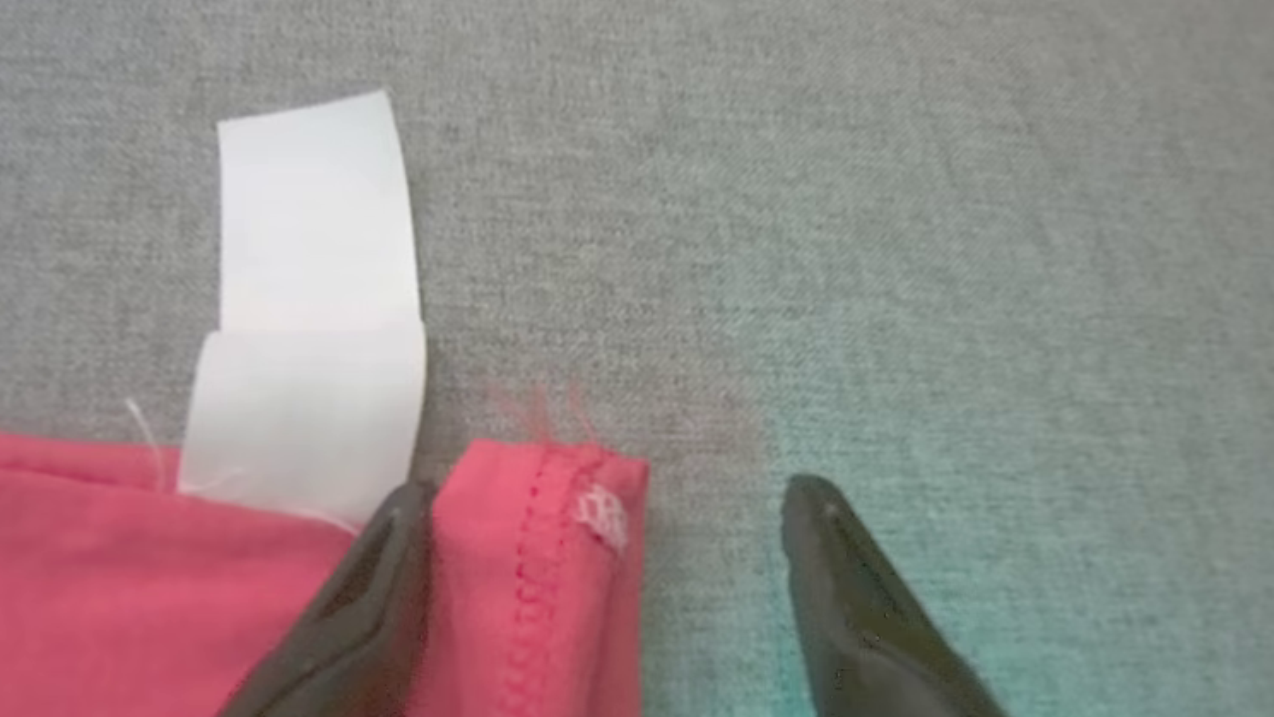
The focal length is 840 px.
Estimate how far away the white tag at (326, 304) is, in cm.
10.5
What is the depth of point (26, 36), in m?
0.120
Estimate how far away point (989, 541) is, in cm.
11.7
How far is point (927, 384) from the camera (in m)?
0.124
